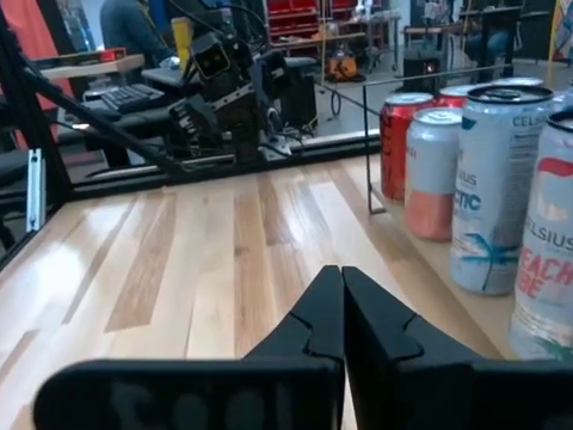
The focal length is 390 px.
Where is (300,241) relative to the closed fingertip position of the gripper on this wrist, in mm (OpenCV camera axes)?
(2, 15, 379)

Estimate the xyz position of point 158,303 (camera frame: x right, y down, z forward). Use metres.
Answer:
(-0.134, 0.093, 0.412)

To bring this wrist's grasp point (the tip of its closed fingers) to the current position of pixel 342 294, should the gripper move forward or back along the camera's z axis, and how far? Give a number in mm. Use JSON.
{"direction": "back", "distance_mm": 24}

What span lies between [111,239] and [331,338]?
1.818ft

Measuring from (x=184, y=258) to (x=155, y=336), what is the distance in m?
0.130

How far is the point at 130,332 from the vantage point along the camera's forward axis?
37.9 centimetres

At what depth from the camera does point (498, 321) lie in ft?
0.959

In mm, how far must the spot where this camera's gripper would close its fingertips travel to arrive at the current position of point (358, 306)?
29

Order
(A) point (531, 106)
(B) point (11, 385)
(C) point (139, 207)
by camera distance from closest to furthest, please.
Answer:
(A) point (531, 106) → (B) point (11, 385) → (C) point (139, 207)

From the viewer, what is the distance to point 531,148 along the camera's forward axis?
254mm

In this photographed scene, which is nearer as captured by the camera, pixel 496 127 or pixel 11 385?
pixel 496 127

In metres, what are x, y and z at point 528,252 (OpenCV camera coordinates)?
(0.148, 0.023, 0.229)

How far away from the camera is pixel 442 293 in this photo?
37.2cm

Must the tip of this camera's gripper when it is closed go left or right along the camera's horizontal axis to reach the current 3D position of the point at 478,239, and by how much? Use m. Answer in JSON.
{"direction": "right", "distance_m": 0.135}

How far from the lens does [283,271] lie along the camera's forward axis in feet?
1.432

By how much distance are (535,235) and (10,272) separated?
58.1 cm

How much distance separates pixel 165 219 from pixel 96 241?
99 millimetres

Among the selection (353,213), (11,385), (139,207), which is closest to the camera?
(11,385)

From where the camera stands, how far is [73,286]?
0.461m

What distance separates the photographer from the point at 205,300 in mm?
409

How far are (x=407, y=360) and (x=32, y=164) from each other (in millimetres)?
784

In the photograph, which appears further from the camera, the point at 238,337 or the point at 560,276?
the point at 238,337

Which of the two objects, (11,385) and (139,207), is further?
(139,207)

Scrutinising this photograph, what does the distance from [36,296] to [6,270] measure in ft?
0.345

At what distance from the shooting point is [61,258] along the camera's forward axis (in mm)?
525

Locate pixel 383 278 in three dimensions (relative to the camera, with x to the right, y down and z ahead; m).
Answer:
(0.102, 0.067, 0.402)

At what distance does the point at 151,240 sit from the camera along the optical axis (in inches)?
21.20
